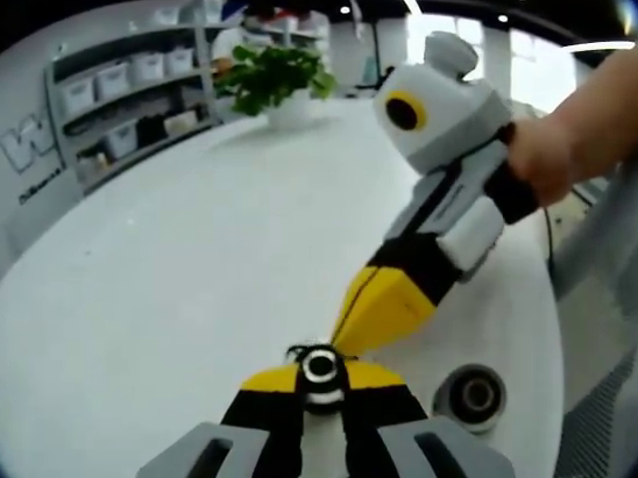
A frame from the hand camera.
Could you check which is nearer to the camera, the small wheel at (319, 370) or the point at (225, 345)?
small wheel at (319, 370)

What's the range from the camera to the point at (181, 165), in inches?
22.5

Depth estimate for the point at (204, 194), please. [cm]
37.1

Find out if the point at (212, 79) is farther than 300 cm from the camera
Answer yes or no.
no

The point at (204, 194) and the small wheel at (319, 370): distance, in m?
0.349

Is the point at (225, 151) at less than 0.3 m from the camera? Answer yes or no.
no

